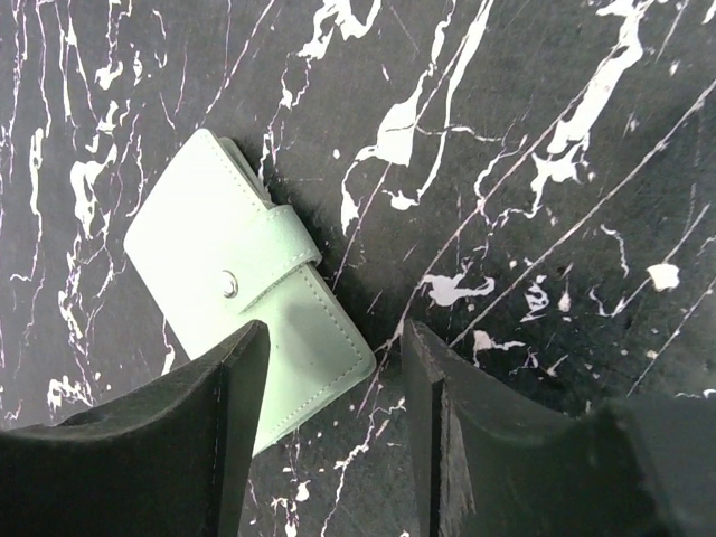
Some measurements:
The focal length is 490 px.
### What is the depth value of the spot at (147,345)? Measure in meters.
0.24 meters

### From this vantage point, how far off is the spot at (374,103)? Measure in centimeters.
15 centimeters

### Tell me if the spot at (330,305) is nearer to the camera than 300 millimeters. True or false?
true

